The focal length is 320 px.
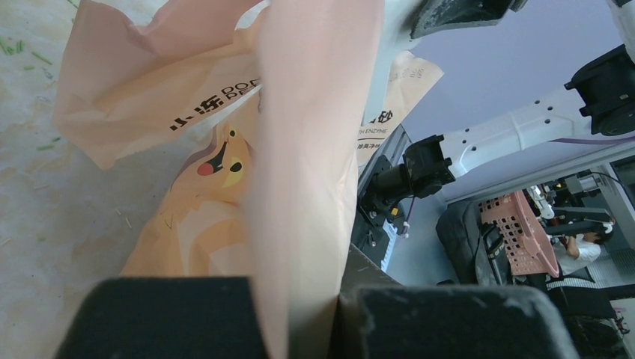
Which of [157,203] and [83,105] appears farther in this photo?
[157,203]

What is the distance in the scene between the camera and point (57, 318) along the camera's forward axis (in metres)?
0.215

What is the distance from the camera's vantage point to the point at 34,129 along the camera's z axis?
24.3cm

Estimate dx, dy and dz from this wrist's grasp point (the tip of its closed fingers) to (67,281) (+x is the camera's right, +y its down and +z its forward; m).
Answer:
(-0.181, 0.053, 0.078)

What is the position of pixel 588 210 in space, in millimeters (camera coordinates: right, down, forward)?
(1052, 123, 1267)

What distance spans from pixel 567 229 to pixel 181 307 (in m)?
1.634

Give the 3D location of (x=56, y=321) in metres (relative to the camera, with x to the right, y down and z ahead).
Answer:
(-0.179, 0.095, 0.215)

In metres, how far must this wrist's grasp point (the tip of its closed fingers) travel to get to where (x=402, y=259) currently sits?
0.500

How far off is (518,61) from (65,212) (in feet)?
2.755

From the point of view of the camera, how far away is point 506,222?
0.869 meters

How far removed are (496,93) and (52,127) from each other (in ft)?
2.709

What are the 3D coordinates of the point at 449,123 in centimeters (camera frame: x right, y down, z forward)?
(33.0, -14.5, 83.9)

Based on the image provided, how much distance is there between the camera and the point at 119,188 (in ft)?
0.904

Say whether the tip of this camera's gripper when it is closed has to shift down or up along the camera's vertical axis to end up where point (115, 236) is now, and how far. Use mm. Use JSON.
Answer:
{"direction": "down", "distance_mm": 27}

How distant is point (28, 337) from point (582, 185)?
121.2cm

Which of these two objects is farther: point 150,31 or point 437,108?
point 437,108

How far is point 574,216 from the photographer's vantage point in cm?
129.7

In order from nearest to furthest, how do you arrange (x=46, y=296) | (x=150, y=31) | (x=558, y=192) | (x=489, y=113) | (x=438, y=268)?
(x=150, y=31) < (x=46, y=296) < (x=438, y=268) < (x=489, y=113) < (x=558, y=192)

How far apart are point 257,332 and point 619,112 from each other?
0.551 m

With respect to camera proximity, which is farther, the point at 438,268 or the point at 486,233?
the point at 486,233

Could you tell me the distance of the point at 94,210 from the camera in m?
0.255

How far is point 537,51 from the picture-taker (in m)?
0.693

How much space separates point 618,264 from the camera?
3760 millimetres

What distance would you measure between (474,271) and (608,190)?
21.25 inches

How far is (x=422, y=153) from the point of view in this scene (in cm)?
54.4

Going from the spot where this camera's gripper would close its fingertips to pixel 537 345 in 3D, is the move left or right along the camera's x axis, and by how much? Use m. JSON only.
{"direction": "right", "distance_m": 0.020}

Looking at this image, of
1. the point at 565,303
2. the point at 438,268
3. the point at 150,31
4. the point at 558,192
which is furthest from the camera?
the point at 565,303
